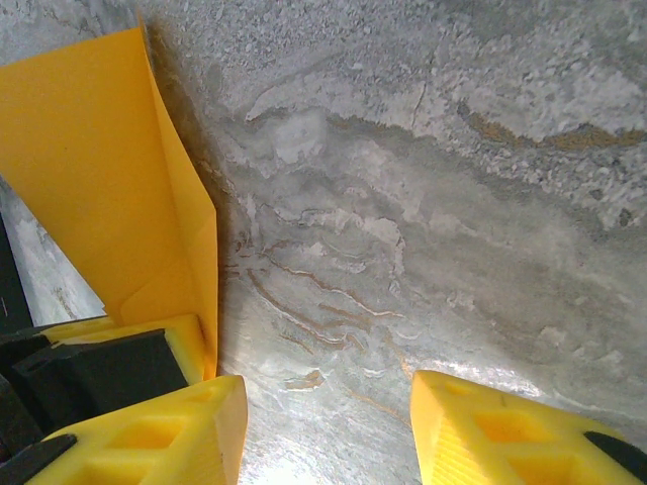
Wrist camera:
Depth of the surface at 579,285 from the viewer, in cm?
8.6 centimetres

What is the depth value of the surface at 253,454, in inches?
7.6 inches

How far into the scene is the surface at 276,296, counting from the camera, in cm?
15.6 centimetres

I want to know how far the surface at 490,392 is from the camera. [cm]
7.8 centimetres

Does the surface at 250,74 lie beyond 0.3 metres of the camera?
no

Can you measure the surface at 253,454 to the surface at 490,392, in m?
0.153 metres

